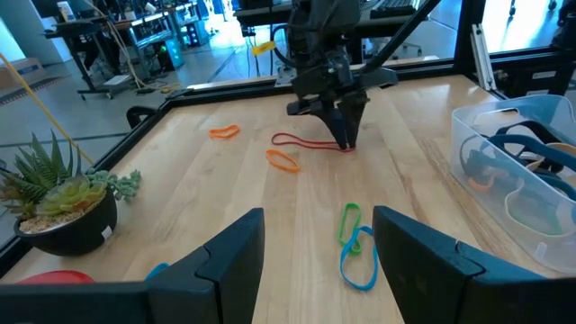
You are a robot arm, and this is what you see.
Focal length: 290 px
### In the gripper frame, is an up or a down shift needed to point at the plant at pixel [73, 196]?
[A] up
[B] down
B

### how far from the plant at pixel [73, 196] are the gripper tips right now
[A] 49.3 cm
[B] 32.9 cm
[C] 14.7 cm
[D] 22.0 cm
B

